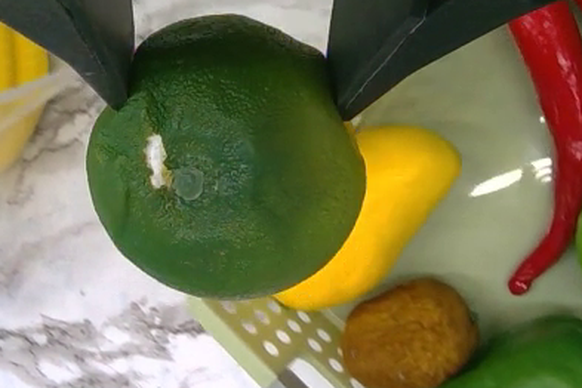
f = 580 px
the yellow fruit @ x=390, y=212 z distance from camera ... 275 mm.
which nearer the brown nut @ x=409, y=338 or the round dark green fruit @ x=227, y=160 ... The round dark green fruit.
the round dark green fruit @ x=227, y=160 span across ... 63 mm.
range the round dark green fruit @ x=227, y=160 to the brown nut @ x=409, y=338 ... 195 mm.
